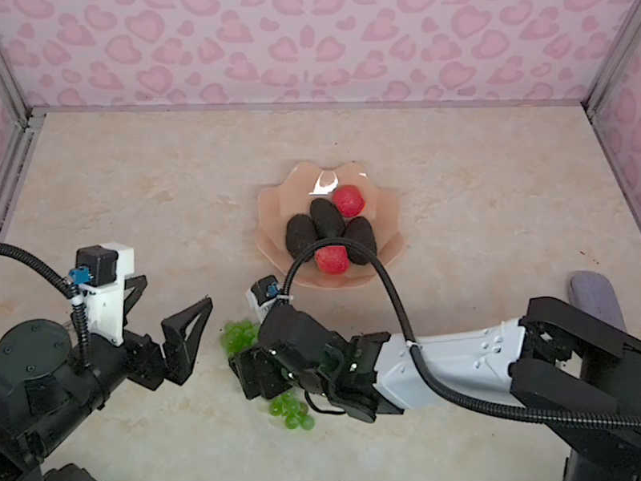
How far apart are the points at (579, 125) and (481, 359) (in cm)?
84.9
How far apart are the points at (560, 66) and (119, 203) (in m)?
0.90
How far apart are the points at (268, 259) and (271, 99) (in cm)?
42.0
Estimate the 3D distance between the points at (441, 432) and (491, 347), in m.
0.38
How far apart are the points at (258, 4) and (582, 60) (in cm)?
65.0
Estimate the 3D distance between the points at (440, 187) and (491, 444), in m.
0.44
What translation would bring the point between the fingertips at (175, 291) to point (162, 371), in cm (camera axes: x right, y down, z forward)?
-0.1, 6.3, -7.4
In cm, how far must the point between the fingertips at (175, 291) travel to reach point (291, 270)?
17.8
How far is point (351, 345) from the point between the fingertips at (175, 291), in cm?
21.6
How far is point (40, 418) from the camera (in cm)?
49.1
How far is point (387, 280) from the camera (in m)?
0.69
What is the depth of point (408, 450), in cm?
81.9
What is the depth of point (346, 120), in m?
1.21
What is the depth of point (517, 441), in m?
0.83
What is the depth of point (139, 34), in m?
1.13
